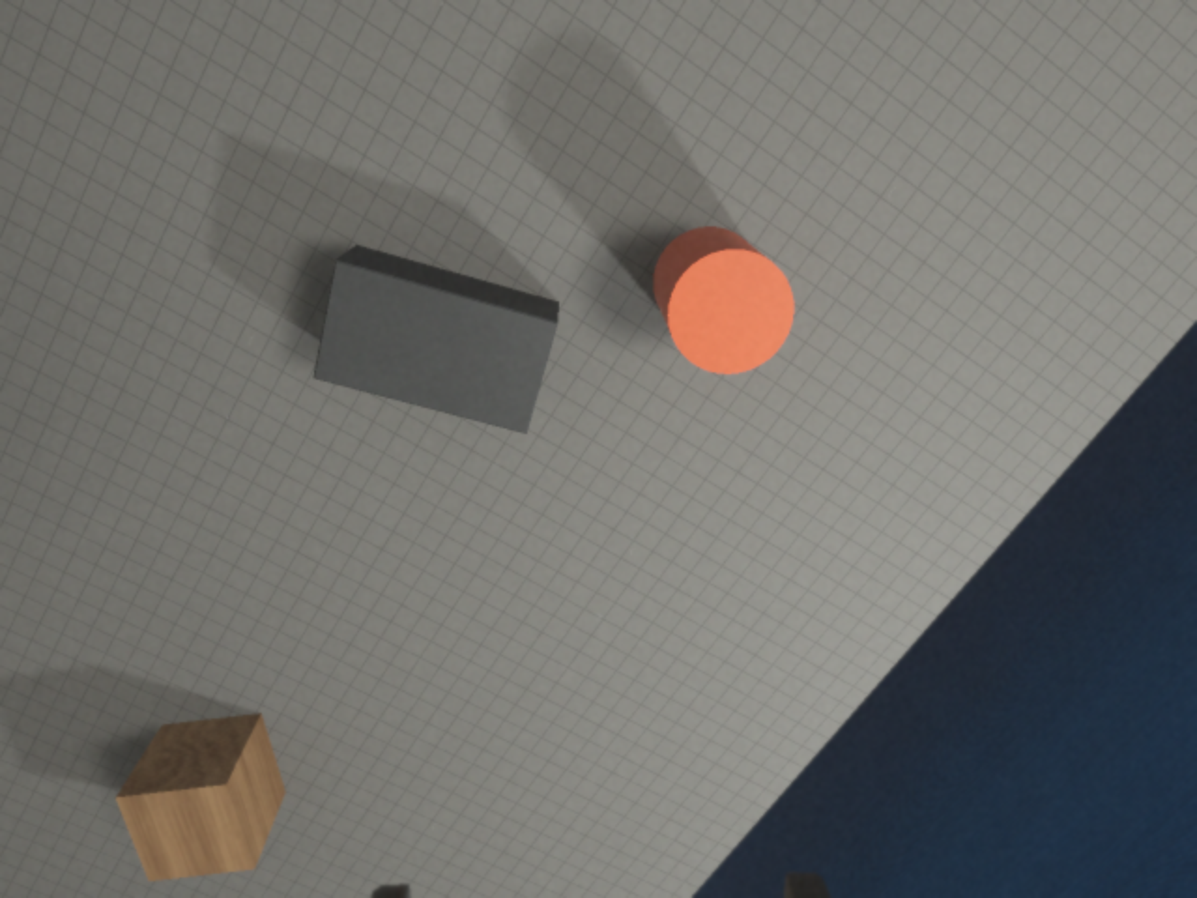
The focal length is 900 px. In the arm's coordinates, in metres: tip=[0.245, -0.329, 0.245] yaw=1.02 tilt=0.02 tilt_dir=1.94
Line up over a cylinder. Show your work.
Cylinder: pixel (722, 300)
Where the gripper would land: (573, 294)
Offset right in the picture ≈ 0.059 m
Offset up in the picture ≈ 0.009 m
Picture right, in the arm's axes = (cos(yaw), sin(yaw)) = (cos(1.02), sin(1.02)) = (0.523, 0.852)
Picture up, in the arm's axes = (-sin(yaw), cos(yaw)) = (-0.852, 0.523)
Move = offset right * picture right + offset up * picture up = 0.059 * (0.523, 0.852) + 0.009 * (-0.852, 0.523) = (0.023, 0.055) m
Goal = tip + move = (0.245, -0.329) + (0.023, 0.055) = (0.268, -0.274) m
Length of the move = sqrt(0.023^2 + 0.055^2) = 0.060 m
Lined up already (within 0.02 m)? 0.060 >= 0.02, so no
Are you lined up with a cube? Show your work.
Cube: pixel (202, 797)
Where the gripper would land: (573, 294)
Offset right in the picture ≈ -0.194 m
Offset up in the picture ≈ -0.236 m
Picture right, in the arm's axes = (cos(yaw), sin(yaw)) = (cos(1.02), sin(1.02)) = (0.523, 0.852)
Picture up, in the arm's axes = (-sin(yaw), cos(yaw)) = (-0.852, 0.523)
Move = offset right * picture right + offset up * picture up = -0.194 * (0.523, 0.852) + (-0.236) * (-0.852, 0.523) = (0.100, -0.289) m
Goal = tip + move = (0.245, -0.329) + (0.100, -0.289) = (0.345, -0.618) m
Length of the move = sqrt(0.100^2 + (-0.289)^2) = 0.306 m
Lined up (within 0.02 m)? 0.306 >= 0.02, so no
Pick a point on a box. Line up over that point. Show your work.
Box: pixel (434, 337)
Where the gripper would land: (573, 294)
Offset right in the picture ≈ -0.060 m
Offset up in the picture ≈ -0.007 m
Picture right, in the arm's axes = (cos(yaw), sin(yaw)) = (cos(1.02), sin(1.02)) = (0.523, 0.852)
Picture up, in the arm's axes = (-sin(yaw), cos(yaw)) = (-0.852, 0.523)
Move = offset right * picture right + offset up * picture up = -0.060 * (0.523, 0.852) + (-0.007) * (-0.852, 0.523) = (-0.025, -0.055) m
Goal = tip + move = (0.245, -0.329) + (-0.025, -0.055) = (0.220, -0.384) m
Length of the move = sqrt((-0.025)^2 + (-0.055)^2) = 0.060 m
Lined up already (within 0.02 m)? 0.060 >= 0.02, so no
